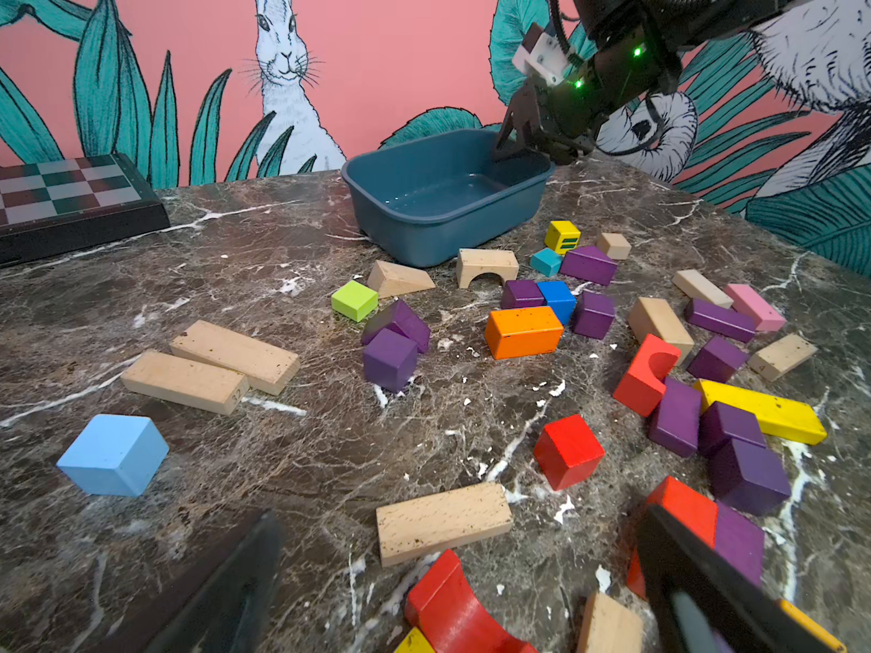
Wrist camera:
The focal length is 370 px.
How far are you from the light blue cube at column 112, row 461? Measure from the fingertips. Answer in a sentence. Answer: It measures 0.200 meters.
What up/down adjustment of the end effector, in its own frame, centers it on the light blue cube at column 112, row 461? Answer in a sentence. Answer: Move the gripper 0.058 meters down.
